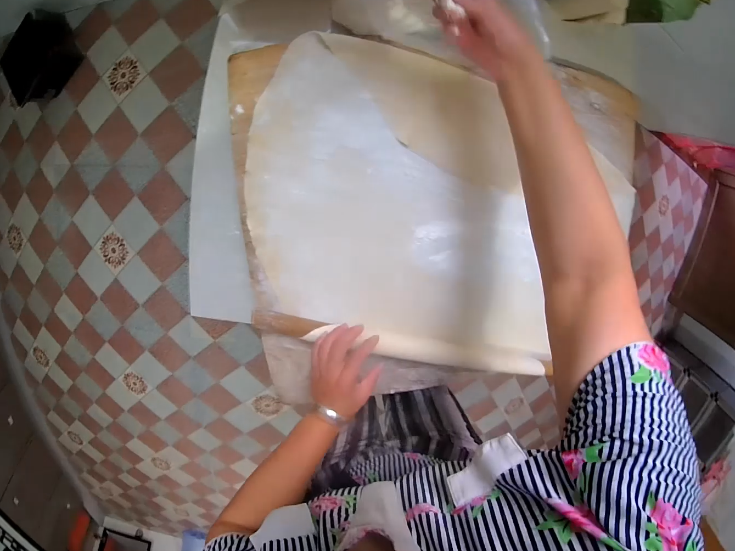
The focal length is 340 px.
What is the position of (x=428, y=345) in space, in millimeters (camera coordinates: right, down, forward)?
(106, 121, 573)

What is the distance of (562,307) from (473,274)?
0.265m

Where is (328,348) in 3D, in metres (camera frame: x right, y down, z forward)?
(-0.054, 0.102, 0.462)

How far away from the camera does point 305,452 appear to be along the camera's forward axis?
0.414 meters

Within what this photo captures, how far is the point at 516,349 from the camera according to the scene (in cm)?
58.6

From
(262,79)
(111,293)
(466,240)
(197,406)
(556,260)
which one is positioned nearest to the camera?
(556,260)

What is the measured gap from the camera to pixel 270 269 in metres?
0.483

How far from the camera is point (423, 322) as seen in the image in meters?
0.555

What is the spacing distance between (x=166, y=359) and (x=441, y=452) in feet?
3.633

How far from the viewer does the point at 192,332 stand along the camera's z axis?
1.093 m

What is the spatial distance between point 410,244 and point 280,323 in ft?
0.745

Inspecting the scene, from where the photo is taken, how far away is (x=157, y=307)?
1.030 metres

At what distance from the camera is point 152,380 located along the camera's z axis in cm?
115.5

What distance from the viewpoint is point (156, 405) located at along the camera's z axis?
1215mm

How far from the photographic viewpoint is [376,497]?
282mm

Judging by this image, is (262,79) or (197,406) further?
(197,406)

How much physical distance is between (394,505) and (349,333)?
249 mm

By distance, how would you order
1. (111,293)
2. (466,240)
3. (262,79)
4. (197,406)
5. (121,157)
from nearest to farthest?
(262,79) < (466,240) < (121,157) < (111,293) < (197,406)

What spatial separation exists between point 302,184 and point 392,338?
0.949 ft

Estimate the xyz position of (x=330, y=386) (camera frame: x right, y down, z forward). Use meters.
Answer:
(-0.052, 0.157, 0.456)

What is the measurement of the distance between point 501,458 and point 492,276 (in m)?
0.358

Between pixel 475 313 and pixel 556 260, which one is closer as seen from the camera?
pixel 556 260

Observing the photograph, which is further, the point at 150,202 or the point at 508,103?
the point at 150,202
